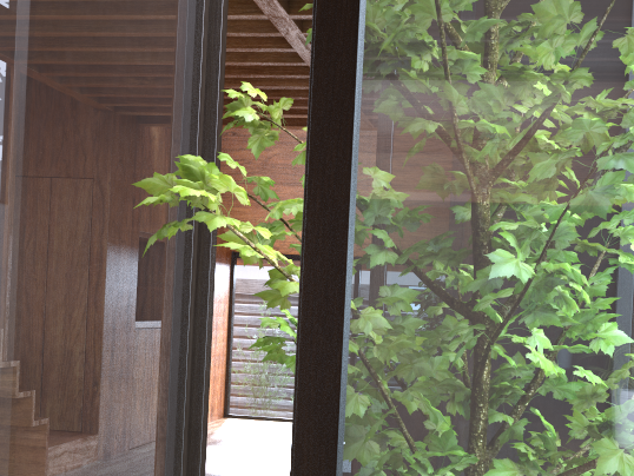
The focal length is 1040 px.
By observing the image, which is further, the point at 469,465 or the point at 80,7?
the point at 80,7

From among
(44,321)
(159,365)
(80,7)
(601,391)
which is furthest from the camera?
(159,365)

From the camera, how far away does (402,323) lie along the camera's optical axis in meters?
1.08

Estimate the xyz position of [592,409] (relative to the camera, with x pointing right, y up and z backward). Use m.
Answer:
(0.28, -0.17, -1.03)

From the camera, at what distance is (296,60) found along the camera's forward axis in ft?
17.4

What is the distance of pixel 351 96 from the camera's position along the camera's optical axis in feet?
3.56

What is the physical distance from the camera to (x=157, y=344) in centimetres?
301

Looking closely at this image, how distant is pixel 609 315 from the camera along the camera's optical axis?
3.40 ft

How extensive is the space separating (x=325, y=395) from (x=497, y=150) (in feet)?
1.00

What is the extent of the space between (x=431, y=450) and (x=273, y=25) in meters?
3.89

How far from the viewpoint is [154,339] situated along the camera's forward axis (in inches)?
118

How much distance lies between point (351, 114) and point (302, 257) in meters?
0.16

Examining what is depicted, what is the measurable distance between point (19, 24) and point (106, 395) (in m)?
0.97

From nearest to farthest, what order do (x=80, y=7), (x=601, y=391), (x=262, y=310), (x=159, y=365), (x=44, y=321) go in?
(x=601, y=391)
(x=44, y=321)
(x=80, y=7)
(x=159, y=365)
(x=262, y=310)

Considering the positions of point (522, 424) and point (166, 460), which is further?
point (166, 460)

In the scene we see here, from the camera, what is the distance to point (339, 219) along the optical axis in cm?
108

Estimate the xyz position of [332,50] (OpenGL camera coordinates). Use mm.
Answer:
(16, 192, -1093)

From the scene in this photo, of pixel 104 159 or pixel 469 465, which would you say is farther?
pixel 104 159

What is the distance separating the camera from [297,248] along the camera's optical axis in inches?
89.3

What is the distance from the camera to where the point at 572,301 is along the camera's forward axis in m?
1.05

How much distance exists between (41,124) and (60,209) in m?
0.20

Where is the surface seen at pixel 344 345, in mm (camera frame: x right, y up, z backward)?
(29, -112, -1078)

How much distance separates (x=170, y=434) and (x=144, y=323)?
1.42 feet
